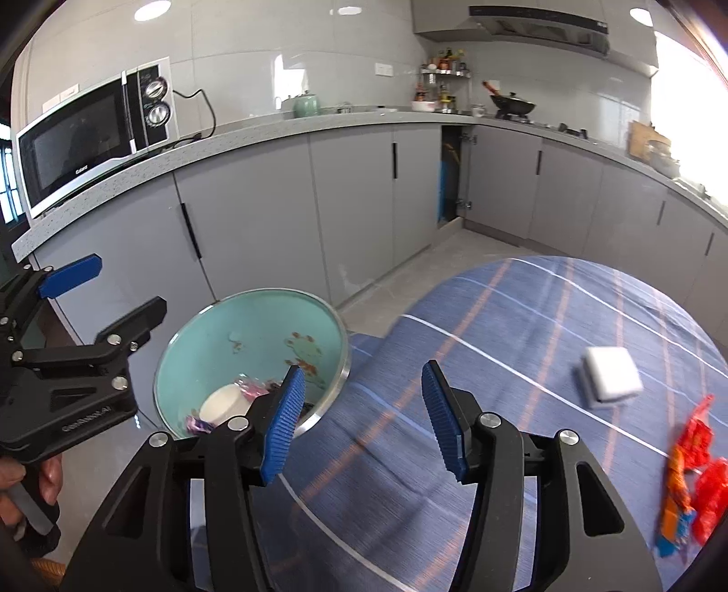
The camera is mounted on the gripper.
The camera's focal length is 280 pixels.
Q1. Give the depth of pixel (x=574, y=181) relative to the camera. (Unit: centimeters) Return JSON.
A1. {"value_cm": 112.4}

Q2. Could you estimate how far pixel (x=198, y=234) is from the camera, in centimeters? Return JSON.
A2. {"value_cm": 59.4}

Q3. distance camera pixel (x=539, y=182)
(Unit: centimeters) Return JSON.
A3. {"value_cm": 129.4}

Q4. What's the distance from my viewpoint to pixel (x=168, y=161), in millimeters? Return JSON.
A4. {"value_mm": 443}

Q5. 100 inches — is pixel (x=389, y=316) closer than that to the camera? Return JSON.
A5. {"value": true}

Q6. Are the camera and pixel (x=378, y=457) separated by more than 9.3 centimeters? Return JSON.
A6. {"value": true}

